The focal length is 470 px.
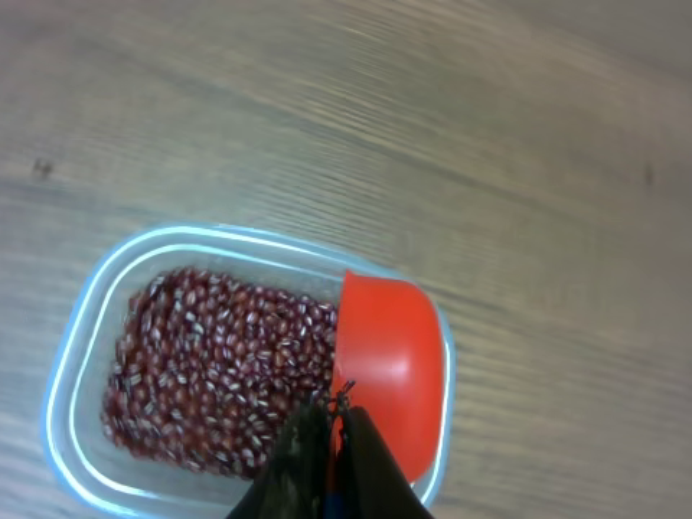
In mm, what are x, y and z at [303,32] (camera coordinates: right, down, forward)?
(-30, -157, 323)

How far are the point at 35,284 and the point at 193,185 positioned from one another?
3.87 inches

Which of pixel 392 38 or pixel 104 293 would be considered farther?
pixel 392 38

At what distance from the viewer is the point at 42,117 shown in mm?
265

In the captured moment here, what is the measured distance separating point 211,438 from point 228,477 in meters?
0.019

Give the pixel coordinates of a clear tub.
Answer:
(80, 389)

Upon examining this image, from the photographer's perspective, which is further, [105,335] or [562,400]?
[562,400]

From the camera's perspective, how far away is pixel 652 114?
0.382 meters

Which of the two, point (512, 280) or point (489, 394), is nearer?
point (489, 394)

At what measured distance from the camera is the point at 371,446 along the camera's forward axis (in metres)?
0.074

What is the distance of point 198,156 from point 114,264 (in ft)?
0.385

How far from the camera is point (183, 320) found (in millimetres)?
222

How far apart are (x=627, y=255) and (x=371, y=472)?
1.111ft

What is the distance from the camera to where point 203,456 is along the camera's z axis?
212mm

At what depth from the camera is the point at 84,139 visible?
268mm

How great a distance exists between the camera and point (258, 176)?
0.940 ft

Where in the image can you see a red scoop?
(388,366)

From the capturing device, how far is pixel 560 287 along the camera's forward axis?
31.6 cm

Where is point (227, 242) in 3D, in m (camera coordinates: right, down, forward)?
(-0.051, -0.007, 0.199)
